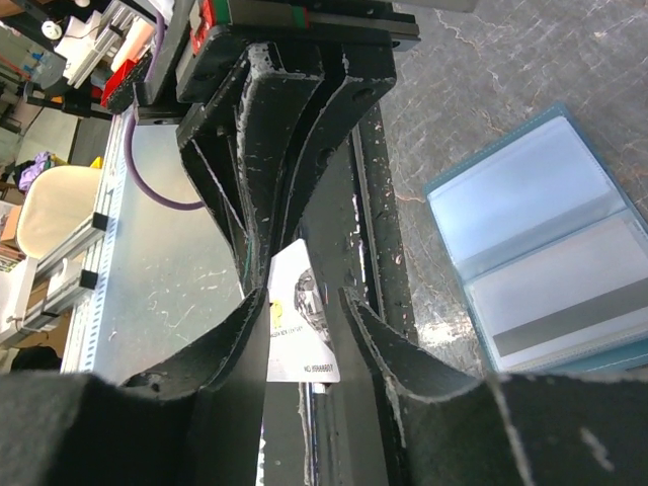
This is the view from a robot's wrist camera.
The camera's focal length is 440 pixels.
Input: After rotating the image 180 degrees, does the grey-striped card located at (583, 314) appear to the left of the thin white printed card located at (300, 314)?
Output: yes
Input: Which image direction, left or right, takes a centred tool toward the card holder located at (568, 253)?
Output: right
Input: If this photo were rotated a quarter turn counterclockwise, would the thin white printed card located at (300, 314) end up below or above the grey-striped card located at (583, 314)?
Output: below
